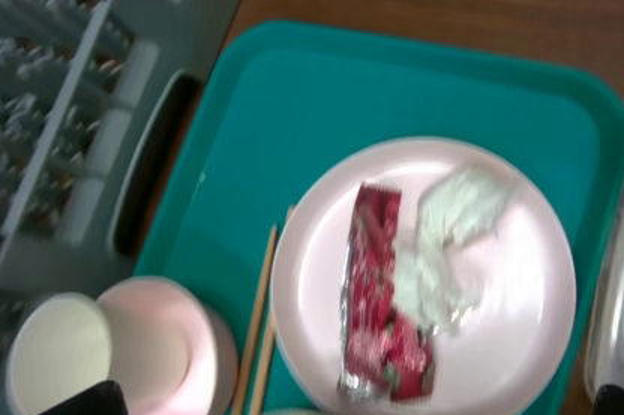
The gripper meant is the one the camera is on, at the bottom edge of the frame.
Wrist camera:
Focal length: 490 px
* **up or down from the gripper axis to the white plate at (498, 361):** down
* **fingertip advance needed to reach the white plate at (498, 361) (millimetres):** 158
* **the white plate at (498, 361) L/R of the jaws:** right
